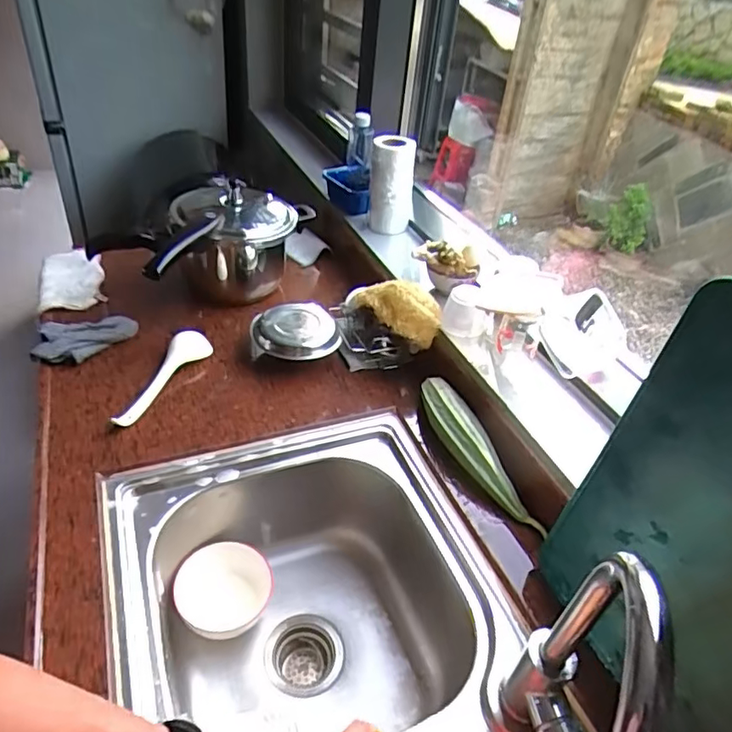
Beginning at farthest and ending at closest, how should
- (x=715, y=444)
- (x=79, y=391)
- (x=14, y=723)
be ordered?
(x=79, y=391) → (x=715, y=444) → (x=14, y=723)

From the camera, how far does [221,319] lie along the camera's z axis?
1.019 metres

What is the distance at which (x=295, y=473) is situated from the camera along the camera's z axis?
813mm

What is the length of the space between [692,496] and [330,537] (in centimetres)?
53.9

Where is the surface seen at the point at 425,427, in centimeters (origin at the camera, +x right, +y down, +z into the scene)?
(8.9, 9.3, 83.8)

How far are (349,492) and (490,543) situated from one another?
0.227 meters

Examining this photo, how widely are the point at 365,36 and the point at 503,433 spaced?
965 mm

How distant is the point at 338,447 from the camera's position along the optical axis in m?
0.829

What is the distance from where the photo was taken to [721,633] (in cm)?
47.9

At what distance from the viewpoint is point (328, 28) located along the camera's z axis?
1.724 m

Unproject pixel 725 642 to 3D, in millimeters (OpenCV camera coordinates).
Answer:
(307, 236, 475)

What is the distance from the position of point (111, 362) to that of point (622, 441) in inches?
29.26

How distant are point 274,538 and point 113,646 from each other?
1.032 feet

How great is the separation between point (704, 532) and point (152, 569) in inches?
23.91

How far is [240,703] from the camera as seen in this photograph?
0.717 m

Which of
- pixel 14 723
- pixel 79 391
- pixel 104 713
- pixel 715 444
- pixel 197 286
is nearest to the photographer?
pixel 14 723

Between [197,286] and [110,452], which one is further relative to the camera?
[197,286]

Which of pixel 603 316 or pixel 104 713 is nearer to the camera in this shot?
pixel 104 713

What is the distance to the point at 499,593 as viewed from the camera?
66.0cm

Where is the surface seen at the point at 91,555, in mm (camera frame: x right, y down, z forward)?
(-311, 215, 632)

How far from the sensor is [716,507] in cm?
48.0

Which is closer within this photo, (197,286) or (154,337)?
(154,337)

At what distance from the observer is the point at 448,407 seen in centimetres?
81.5
